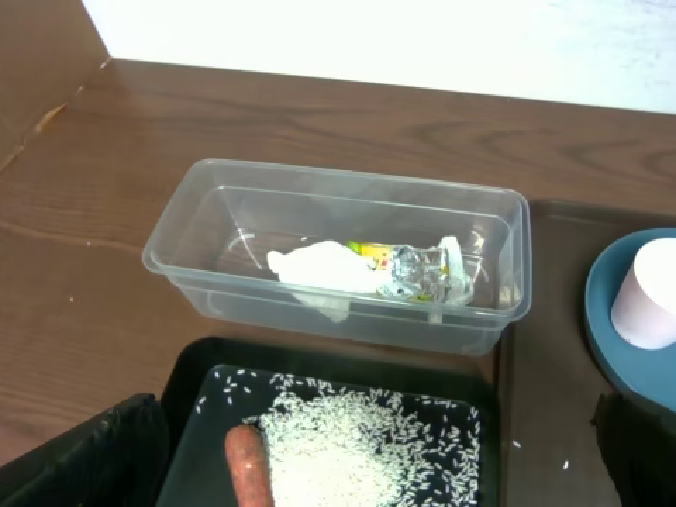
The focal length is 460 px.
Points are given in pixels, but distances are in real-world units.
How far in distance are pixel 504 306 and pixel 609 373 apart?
0.110m

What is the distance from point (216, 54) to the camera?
2.328 ft

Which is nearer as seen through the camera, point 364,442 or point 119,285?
point 364,442

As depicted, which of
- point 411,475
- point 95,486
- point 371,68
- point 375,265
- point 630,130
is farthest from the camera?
point 371,68

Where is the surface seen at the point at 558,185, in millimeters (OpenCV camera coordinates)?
(262, -81, 521)

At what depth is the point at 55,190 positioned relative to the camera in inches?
23.47

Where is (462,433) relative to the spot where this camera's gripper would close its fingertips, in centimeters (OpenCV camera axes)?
(9.6, 11.5, 27.5)

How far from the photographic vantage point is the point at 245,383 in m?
0.417

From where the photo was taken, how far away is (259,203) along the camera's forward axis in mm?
482

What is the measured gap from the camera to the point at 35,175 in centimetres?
61.6

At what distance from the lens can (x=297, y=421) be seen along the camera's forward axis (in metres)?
0.391

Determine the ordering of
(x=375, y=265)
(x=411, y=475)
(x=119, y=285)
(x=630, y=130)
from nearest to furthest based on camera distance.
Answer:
1. (x=411, y=475)
2. (x=375, y=265)
3. (x=119, y=285)
4. (x=630, y=130)

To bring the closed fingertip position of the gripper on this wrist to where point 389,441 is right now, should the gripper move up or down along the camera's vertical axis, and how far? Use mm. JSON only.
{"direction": "down", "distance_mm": 121}

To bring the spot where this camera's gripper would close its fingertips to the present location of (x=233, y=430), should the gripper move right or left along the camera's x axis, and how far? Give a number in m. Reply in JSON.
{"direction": "left", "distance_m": 0.090}

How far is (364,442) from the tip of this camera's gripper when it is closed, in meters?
0.306

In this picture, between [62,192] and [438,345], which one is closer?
[438,345]

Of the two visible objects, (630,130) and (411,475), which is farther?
(630,130)

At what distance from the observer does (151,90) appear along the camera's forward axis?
705 millimetres

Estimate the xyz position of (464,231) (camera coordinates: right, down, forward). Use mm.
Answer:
(124, -21, 441)

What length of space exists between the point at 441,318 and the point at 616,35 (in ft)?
1.435

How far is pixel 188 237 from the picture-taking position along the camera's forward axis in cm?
44.8

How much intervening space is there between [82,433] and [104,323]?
441 mm

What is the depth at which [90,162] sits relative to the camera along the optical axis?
62.1 centimetres

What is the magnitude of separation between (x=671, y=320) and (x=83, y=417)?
495mm

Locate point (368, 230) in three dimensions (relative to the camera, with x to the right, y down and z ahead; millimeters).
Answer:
(33, -24, 474)

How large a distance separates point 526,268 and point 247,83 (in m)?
0.519

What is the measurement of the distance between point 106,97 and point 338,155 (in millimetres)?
377
